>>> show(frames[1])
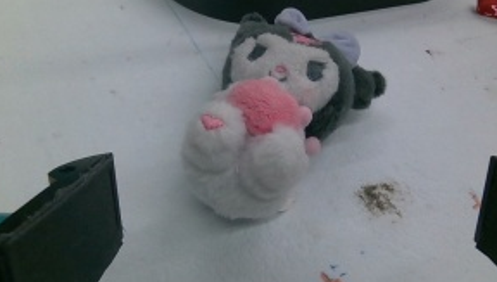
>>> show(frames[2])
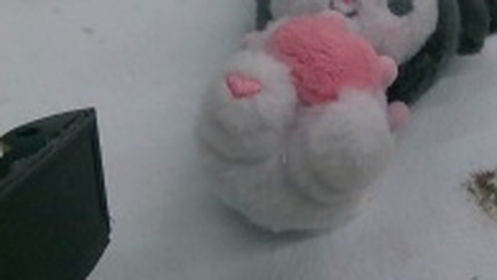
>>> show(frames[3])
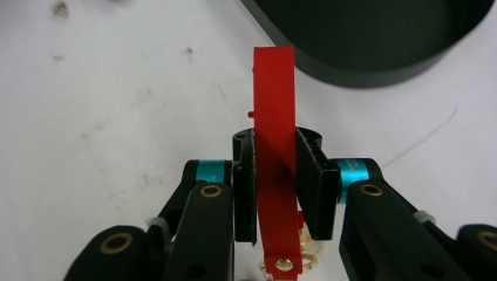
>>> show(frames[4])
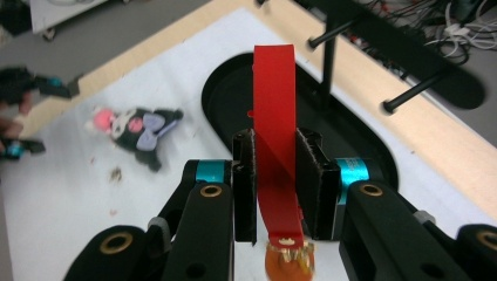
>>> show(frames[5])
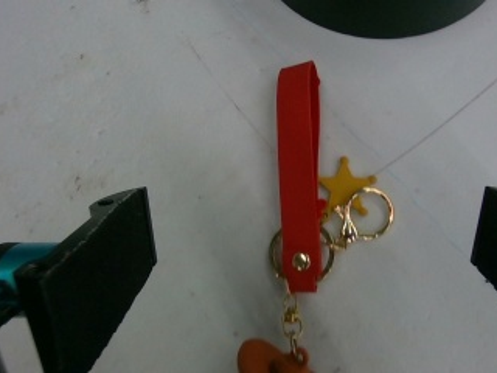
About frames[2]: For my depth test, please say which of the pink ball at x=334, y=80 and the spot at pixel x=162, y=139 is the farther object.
The spot at pixel x=162, y=139.
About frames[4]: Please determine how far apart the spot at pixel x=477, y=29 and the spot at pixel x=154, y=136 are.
~1424mm.
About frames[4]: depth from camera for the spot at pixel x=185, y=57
~454mm.
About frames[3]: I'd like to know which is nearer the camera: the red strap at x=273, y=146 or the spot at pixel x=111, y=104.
The red strap at x=273, y=146.
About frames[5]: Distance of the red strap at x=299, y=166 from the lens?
~148mm.
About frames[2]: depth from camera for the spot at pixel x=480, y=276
~160mm.
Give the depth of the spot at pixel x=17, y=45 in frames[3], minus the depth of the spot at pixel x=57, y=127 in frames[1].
65mm.
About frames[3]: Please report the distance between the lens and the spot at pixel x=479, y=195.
~161mm.
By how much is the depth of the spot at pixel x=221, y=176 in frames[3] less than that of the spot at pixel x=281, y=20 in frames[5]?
106mm.
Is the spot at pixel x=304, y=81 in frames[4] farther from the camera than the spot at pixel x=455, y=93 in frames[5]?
Yep.
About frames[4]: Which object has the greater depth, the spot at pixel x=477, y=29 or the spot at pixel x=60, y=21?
The spot at pixel x=60, y=21.
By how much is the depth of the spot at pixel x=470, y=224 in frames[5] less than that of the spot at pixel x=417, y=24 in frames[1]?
168mm.
